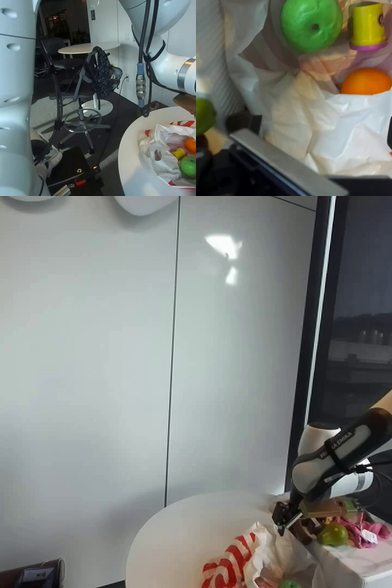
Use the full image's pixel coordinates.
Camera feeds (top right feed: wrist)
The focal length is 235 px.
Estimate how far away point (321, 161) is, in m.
0.285
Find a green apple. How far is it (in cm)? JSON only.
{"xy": [311, 21], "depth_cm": 27.3}
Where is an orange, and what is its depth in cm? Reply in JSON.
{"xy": [366, 81], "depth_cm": 35.6}
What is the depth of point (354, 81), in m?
0.363
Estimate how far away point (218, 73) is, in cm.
23.8
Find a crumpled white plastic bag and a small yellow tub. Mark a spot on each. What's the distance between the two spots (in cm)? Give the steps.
Crumpled white plastic bag: pixel (293, 115), depth: about 30.0 cm
Small yellow tub: pixel (367, 25), depth: about 31.0 cm
Offset across the image: about 15.3 cm
Depth offset = 31.0 - 30.0 = 1.0 cm
Total distance = sqrt(offset across the image^2 + depth offset^2) = sqrt(15.3^2 + 1.0^2) = 15.3 cm
